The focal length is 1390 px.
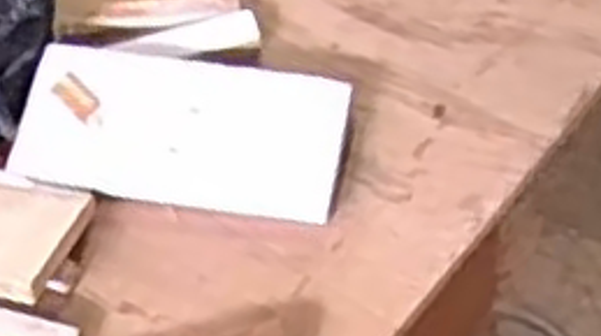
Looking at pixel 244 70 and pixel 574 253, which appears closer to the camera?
pixel 244 70

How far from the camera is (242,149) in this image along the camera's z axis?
0.92 meters

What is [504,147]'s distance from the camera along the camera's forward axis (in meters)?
0.92

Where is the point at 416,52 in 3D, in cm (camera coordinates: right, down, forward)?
(8.2, -8.2, 97.6)

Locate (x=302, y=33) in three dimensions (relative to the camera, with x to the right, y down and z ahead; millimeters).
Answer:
(2, -96, 987)

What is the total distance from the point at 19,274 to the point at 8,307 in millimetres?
24

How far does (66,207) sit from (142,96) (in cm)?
9.2

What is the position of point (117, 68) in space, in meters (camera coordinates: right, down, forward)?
(-0.125, -0.068, 0.955)

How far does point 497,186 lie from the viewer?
2.957ft

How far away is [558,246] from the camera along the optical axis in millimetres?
1649

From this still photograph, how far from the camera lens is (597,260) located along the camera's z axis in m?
1.66

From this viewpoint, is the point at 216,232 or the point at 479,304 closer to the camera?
the point at 216,232

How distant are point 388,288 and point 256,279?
85 mm

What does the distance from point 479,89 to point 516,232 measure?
2.361ft

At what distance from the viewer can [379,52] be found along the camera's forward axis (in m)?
0.98

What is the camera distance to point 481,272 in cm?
161.9

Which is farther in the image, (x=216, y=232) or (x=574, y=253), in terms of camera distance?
(x=574, y=253)

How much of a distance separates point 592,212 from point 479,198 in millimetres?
811

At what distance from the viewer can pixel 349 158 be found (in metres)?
0.93

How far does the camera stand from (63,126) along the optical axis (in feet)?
3.09

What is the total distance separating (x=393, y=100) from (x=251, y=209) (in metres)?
0.12
